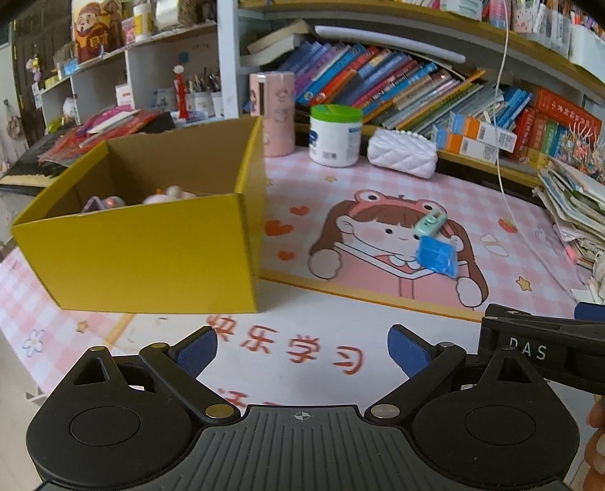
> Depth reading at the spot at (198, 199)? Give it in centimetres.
16.3cm
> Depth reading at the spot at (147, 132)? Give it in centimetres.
57.4cm
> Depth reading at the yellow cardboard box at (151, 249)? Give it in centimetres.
18.4cm
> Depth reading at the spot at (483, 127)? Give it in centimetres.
42.6cm
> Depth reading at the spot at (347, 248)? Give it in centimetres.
31.1cm
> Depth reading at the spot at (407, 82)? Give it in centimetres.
46.7cm
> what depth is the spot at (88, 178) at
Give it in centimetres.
27.4cm
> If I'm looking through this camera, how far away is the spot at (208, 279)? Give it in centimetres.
21.0cm
